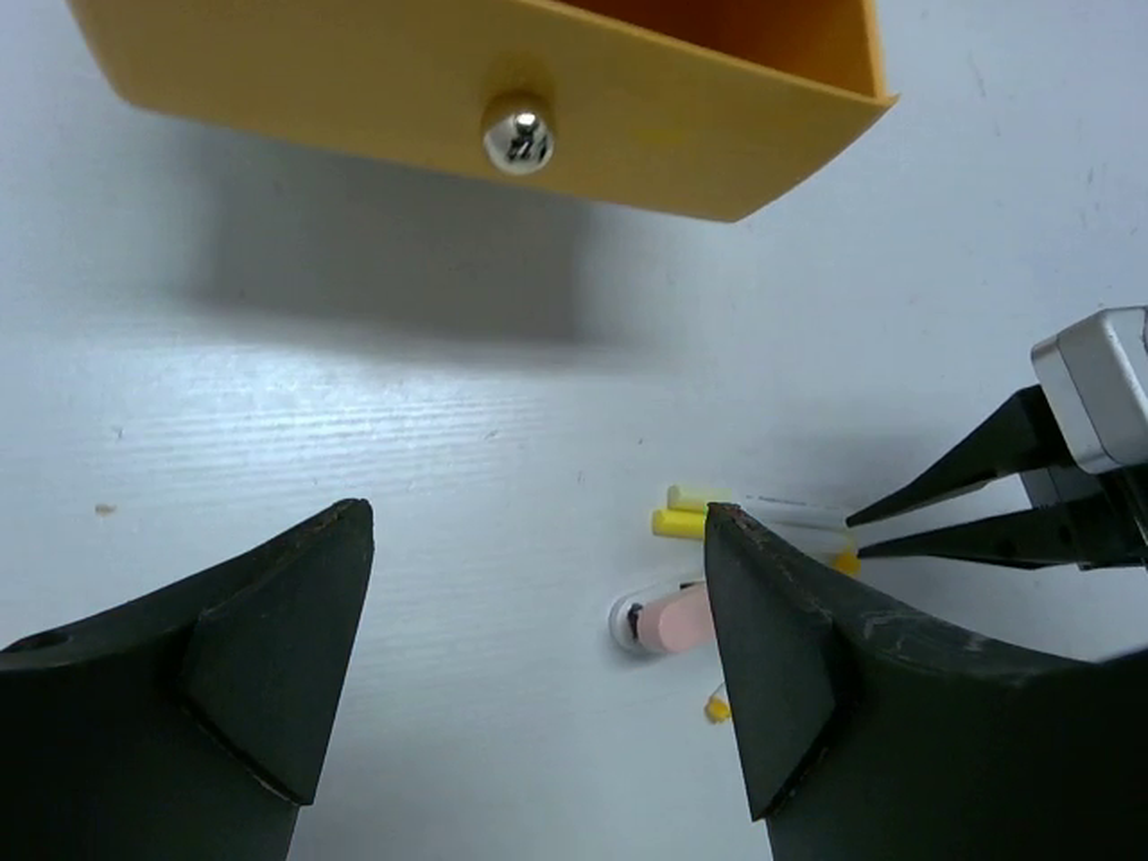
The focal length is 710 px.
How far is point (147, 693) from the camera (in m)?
0.070
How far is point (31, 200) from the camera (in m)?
0.274
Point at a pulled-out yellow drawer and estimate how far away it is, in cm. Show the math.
Location: (671, 106)
Opposite edges: (156, 110), (883, 110)
Apparent span = 883 - 156 = 727 px
True span ≈ 21.4 cm
Distance from the camera = focal length * true span / apparent span = 710 * 21.4 / 727 = 20.9 cm
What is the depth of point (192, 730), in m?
0.078
